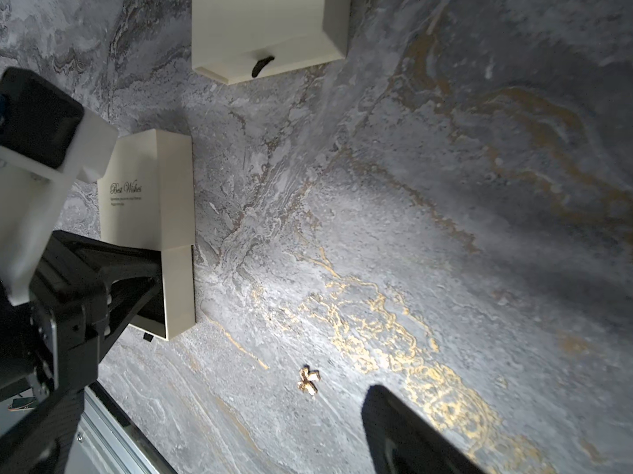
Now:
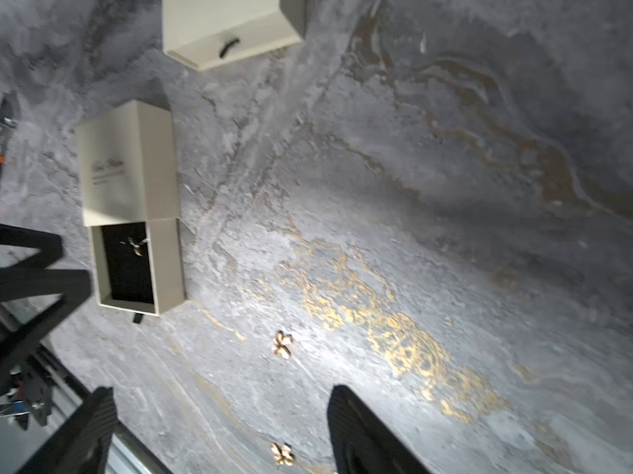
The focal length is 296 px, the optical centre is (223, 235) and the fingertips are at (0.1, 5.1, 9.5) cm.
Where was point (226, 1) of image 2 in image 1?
[261, 18]
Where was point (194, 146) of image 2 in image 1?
[220, 164]
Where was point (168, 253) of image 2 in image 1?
[181, 279]
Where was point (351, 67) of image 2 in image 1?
[401, 90]
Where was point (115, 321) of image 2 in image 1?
[134, 332]
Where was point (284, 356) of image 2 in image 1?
[310, 392]
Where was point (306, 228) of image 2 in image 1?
[340, 262]
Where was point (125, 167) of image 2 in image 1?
[141, 193]
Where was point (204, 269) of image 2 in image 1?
[227, 291]
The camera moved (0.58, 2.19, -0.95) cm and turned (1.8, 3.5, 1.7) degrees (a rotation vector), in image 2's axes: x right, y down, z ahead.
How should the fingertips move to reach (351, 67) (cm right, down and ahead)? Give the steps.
Same point in image 1: (401, 90)
Lens distortion: small
With the camera's turn undone = (401, 90) rotated by (-1.8, -3.5, -1.7) degrees = (371, 101)
Shift in y = 101 - 67 = 34 px
Pixels from centre = 101 - 235 = -134 px
Depth = (focal length * move down - pixels from centre * move ahead) / shift = (296 * 2.19 - (-134) * (-0.95)) / 34 = (648.24 - 127.3) / 34 = 520.94 / 34 = 15.3 cm
Right of the camera ≈ 6.7 cm
Down from the camera ≈ -8.1 cm
Offset = (right, down, depth) - fingertips = (6.7, -8.1, 15.3) - (0.1, 5.1, 9.5) = (6.6, -13.2, 5.8) cm
Between the fingers? no
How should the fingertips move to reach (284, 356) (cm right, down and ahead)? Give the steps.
Same point in image 1: (310, 392)
Lens distortion: small
With the camera's turn undone = (310, 392) rotated by (-1.8, -3.5, -1.7) degrees = (297, 399)
Shift in y = 399 - 356 = 43 px
Pixels from centre = 399 - 235 = 164 px
Depth = (focal length * move down - pixels from centre * move ahead) / shift = (296 * 2.19 - 164 * (-0.95)) / 43 = (648.24 - (-155.8)) / 43 = 804.04 / 43 = 18.7 cm
Right of the camera ≈ 3.9 cm
Down from the camera ≈ 7.2 cm
Offset = (right, down, depth) - fingertips = (3.9, 7.2, 18.7) - (0.1, 5.1, 9.5) = (3.8, 2.1, 9.2) cm
Between the fingers? no
